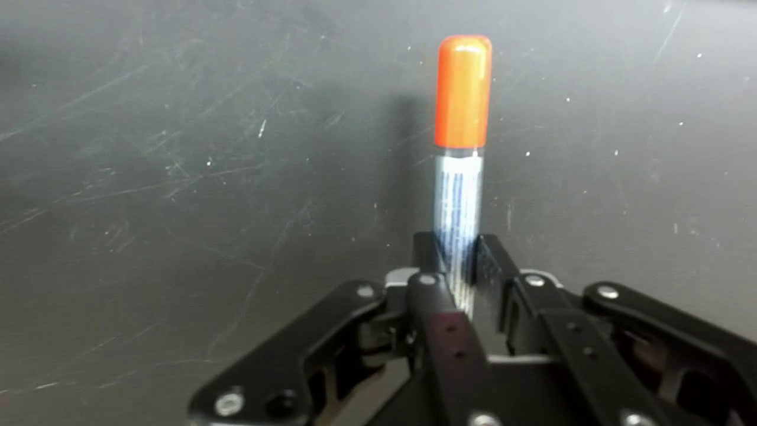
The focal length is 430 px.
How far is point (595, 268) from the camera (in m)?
0.24
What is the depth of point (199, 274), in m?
0.22
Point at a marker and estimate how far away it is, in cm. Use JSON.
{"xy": [463, 80], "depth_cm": 14.6}
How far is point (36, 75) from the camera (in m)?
0.18
